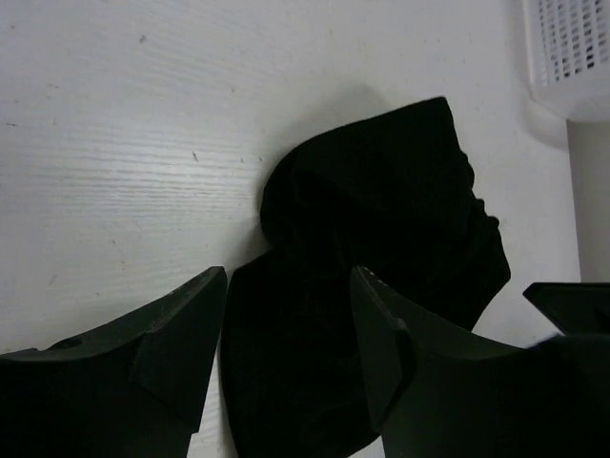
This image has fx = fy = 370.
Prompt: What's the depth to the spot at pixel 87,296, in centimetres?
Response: Roughly 17.0 cm.

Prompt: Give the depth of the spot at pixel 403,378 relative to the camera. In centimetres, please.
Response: Roughly 7.5 cm.

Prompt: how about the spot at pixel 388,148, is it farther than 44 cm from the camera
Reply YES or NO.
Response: NO.

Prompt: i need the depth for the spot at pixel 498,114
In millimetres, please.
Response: Roughly 464 mm.

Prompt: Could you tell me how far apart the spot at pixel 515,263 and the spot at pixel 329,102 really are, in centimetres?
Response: Roughly 34.2 cm.

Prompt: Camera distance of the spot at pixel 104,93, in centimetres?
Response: Roughly 18.0 cm.

